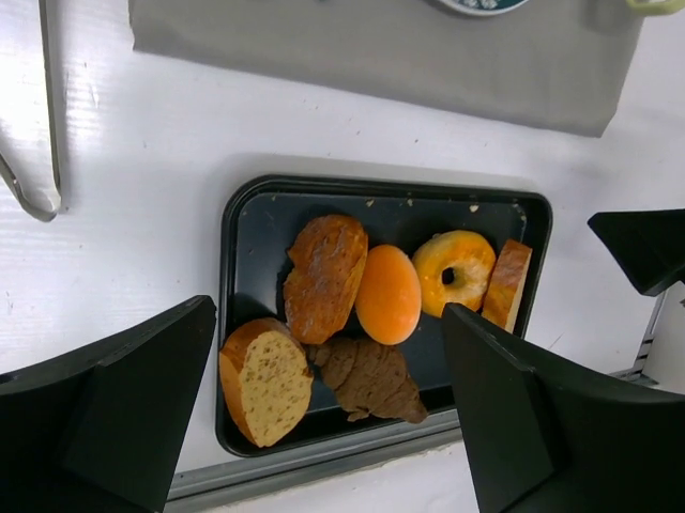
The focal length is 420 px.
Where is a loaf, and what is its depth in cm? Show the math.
Location: (323, 274)
Edge pixels: (315, 344), (333, 213)
Size in the image = sqrt((333 - 315)^2 + (344 - 213)^2) = 132 px
True size: about 10.5 cm
Distance from the camera = focal length * true size / size in the image = 420 * 10.5 / 132 = 33.4 cm
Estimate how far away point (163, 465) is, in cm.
11.2
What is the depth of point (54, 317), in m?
0.276
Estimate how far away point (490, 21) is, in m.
0.349
